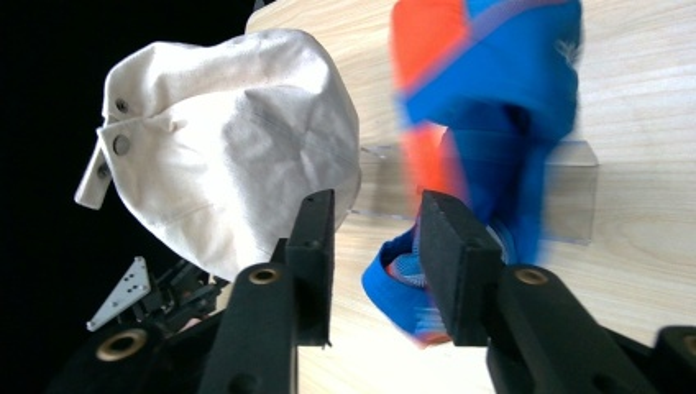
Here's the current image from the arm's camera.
How far into the scene is the cream cap near column 238, row 148, counting from the camera?
1. 11.3 cm 2. 16.1 cm 3. 7.9 cm 4. 22.9 cm
4
distance from camera to the blue cap near column 483, row 123?
1. 6.0 cm 2. 48.0 cm 3. 12.0 cm 4. 24.0 cm
3
Is the cream cap near column 238, row 148's width under 30 cm?
1. Yes 2. No
1
